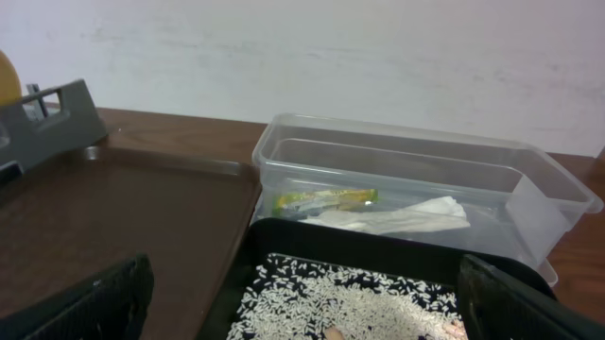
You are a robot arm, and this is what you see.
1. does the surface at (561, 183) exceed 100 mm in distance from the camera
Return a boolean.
True
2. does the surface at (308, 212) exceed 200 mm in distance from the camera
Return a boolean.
True
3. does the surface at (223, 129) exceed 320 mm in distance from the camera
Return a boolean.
True
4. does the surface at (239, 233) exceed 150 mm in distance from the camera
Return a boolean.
True
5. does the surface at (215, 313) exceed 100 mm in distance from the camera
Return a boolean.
True
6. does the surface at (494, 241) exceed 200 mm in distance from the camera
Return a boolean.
True
